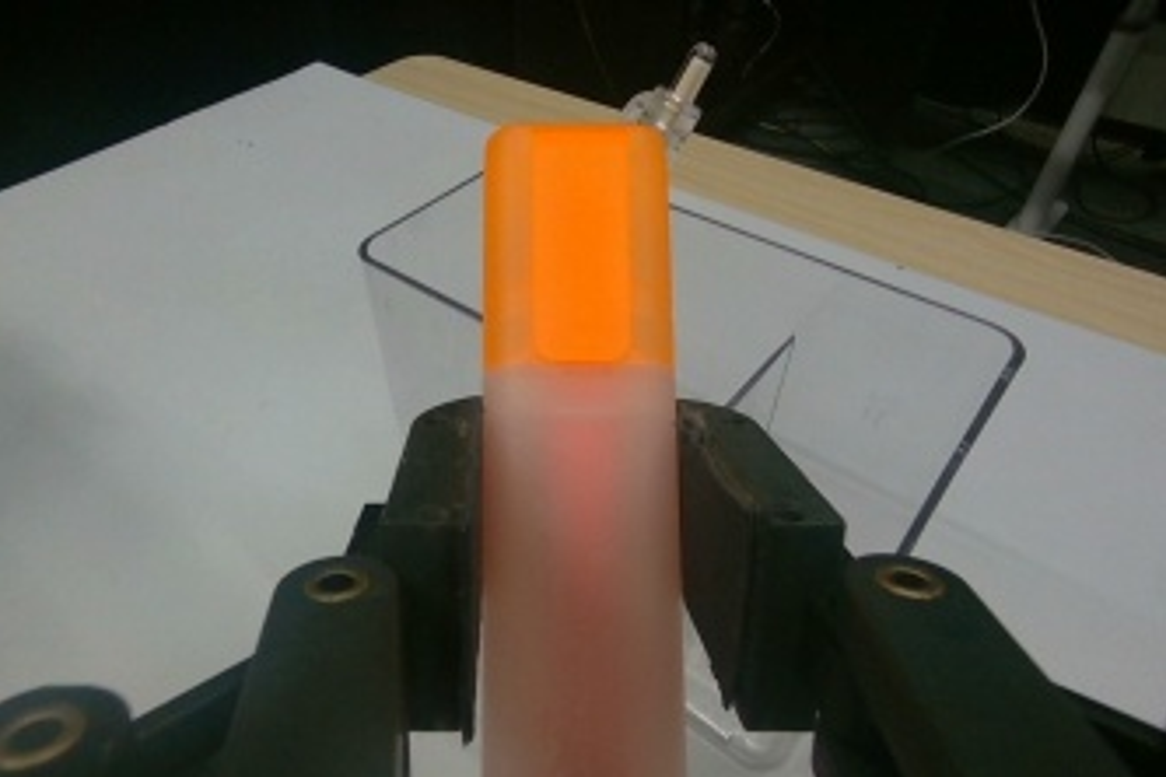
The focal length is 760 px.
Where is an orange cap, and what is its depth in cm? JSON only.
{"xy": [579, 309], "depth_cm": 9.3}
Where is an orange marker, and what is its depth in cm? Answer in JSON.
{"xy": [583, 684], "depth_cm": 8.6}
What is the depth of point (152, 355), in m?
0.31
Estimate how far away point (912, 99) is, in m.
1.46
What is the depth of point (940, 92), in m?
1.67
